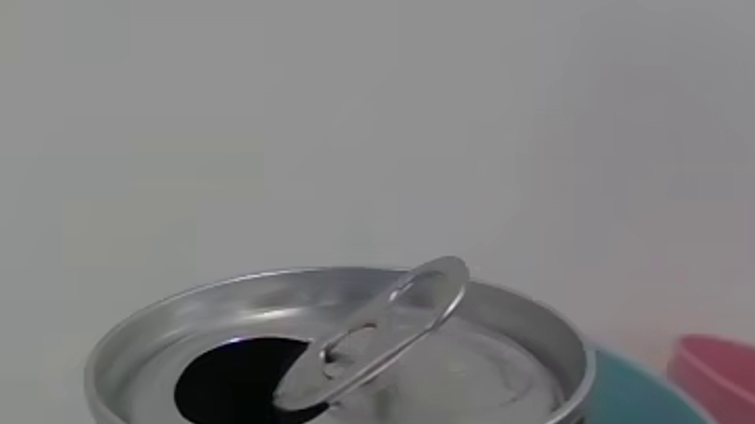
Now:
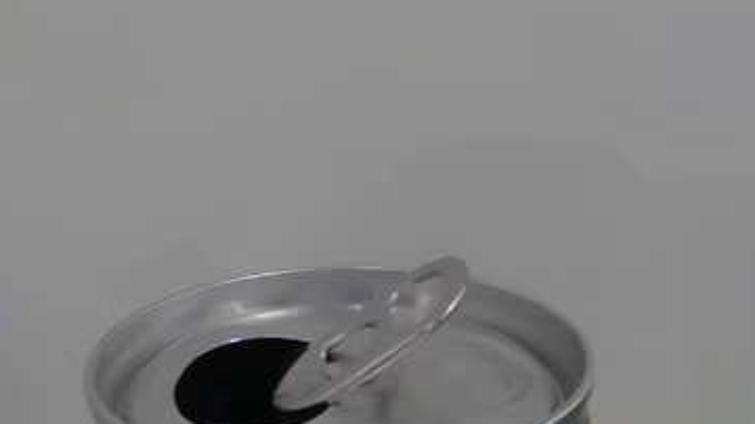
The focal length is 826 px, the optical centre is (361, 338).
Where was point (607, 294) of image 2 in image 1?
[741, 166]
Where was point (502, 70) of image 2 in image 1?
out of view
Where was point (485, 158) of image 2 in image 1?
[657, 30]
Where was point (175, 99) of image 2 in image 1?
out of view
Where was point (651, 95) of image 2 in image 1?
out of view
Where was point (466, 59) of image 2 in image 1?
out of view
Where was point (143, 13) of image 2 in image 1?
out of view
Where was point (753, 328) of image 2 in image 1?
out of view
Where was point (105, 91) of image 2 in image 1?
out of view
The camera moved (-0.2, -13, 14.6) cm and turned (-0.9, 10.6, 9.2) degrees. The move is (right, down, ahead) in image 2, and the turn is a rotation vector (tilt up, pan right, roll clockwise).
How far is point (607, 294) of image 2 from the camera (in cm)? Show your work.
Match in image 1: (741, 166)
Lens distortion: small
Corrected for the turn = (741, 166) rotated by (0.9, -10.6, -9.2) degrees = (539, 120)
Disparity in y = 120 - 294 = -174 px
Pixels from centre = 120 - 338 = -218 px
Depth = (focal length * move down - pixels from centre * move ahead) / disparity = (826 * (-13) - (-218) * 14.6) / (-174) = (-10738 - (-3182.8)) / (-174) = -7555.2 / (-174) = 43.4 cm
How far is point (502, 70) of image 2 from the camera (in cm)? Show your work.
Match in image 1: out of view, so can't triangulate
Depth by eye ≈ 34.8 cm
